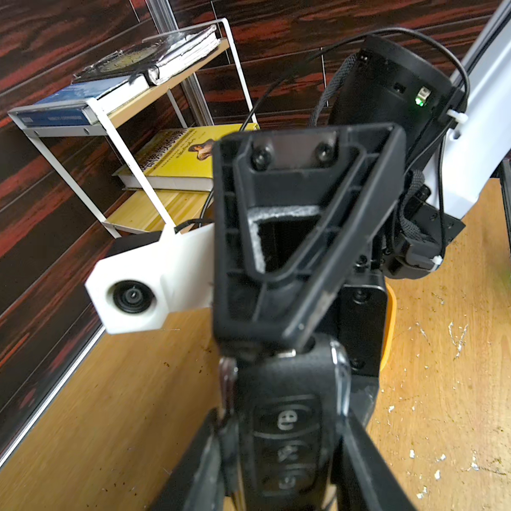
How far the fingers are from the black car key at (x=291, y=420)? around 23 mm
